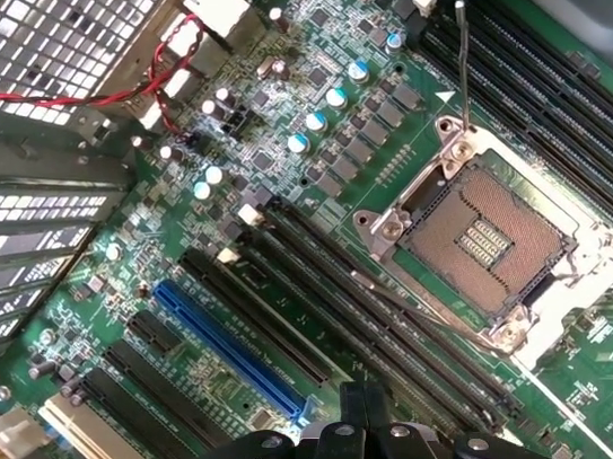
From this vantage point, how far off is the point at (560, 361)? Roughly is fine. About 196 millimetres from the camera.
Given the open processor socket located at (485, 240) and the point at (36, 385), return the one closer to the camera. That would be the open processor socket located at (485, 240).
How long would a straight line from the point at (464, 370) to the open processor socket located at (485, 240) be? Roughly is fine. It comes to 61 millimetres.
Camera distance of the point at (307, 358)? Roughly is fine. Roughly 212 millimetres.
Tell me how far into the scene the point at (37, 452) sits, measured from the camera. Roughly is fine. That's 238 millimetres.
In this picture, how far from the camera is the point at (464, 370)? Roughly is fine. Depth: 202 millimetres.
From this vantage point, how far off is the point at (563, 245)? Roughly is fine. Around 189 millimetres.
